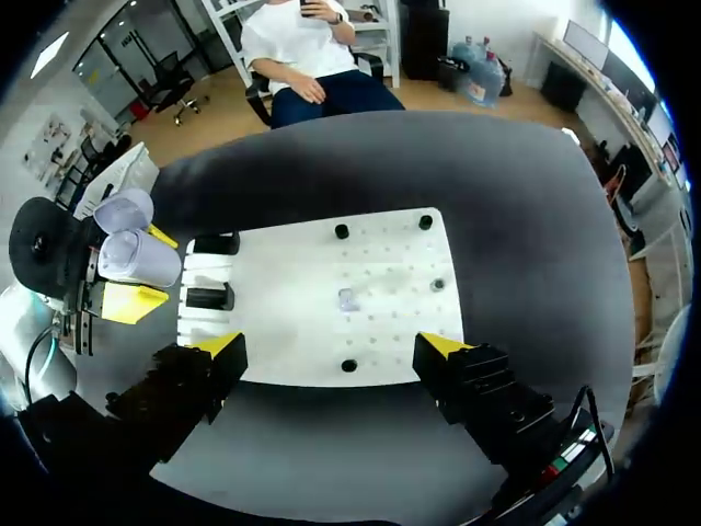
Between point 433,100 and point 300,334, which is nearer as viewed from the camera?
point 300,334

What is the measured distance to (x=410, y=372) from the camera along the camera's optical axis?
16.9 centimetres

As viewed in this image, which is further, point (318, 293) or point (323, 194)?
point (323, 194)

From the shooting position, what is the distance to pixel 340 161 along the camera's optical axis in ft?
0.872

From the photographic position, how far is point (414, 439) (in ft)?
0.489

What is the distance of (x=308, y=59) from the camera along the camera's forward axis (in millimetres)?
679

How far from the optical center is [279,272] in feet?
0.720

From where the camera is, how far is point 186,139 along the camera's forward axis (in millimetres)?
1726

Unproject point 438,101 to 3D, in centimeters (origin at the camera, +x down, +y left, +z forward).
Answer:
(-114.4, -74.6, 132.1)

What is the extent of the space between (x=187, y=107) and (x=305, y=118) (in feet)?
8.834

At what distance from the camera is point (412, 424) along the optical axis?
15.5 centimetres

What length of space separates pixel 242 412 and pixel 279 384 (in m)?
0.061

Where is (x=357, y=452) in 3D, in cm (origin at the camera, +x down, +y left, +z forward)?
(17.7, -1.8, 15.3)

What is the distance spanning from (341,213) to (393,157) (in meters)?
0.099

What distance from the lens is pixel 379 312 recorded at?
19.1 centimetres

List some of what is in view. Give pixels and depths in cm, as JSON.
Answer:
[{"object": "earbud", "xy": [347, 299], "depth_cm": 18.5}]

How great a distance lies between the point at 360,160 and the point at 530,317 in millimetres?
259

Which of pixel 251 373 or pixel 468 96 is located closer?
pixel 251 373
